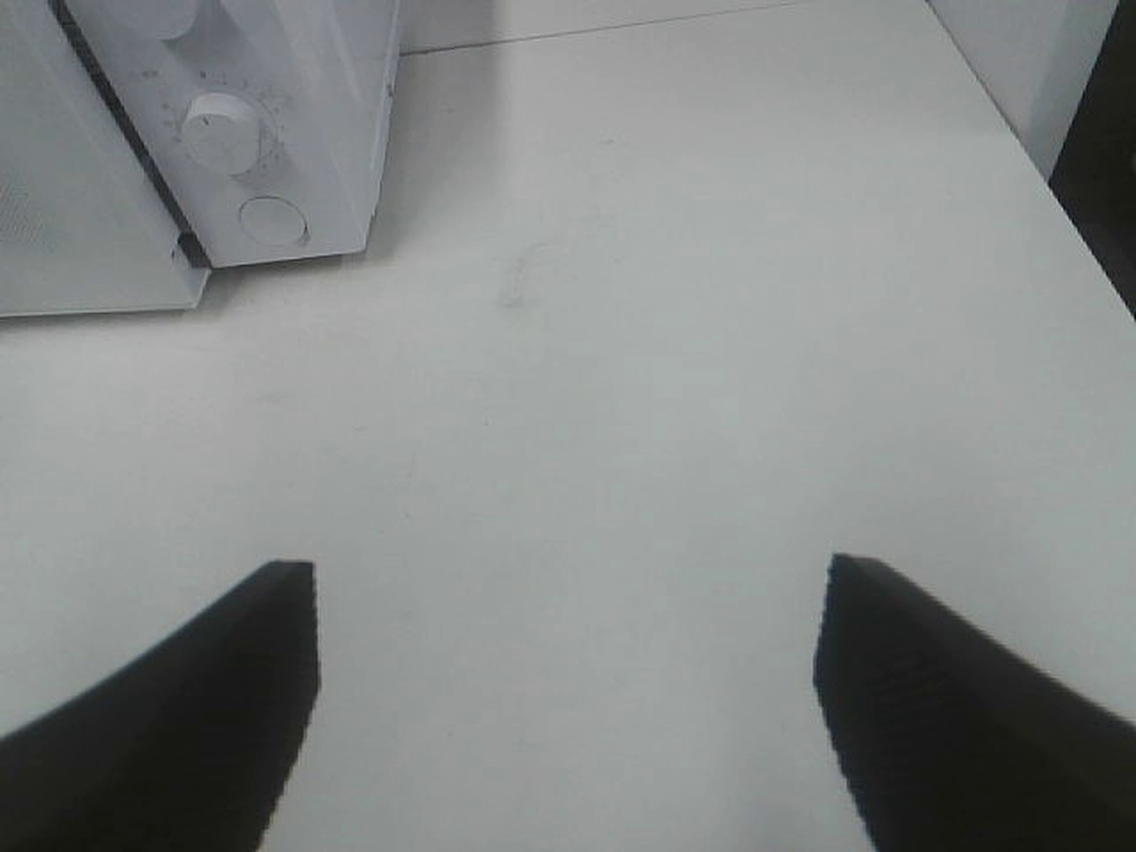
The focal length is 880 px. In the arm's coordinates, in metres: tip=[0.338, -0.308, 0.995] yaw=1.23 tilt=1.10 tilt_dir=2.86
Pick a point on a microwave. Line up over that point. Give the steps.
Microwave: pixel (267, 123)
Where the gripper would land: below the image
Offset right in the image ≈ -0.158 m
Offset up in the image ≈ 0.344 m
Image right, in the arm's axes = (cos(yaw), sin(yaw)) = (cos(1.23), sin(1.23)) = (0.334, 0.942)
Image up, in the arm's axes = (-sin(yaw), cos(yaw)) = (-0.942, 0.334)
Move = offset right · image right + offset up · image up = -0.158 · (0.334, 0.942) + 0.344 · (-0.942, 0.334) = (-0.377, -0.034) m
New position = tip + move = (0.338, -0.308) + (-0.377, -0.034) = (-0.039, -0.342) m
Length of the move = √((-0.377)² + (-0.034)²) = 0.379 m
Lined up already (within 0.02 m)? 0.379 ≥ 0.02, so no
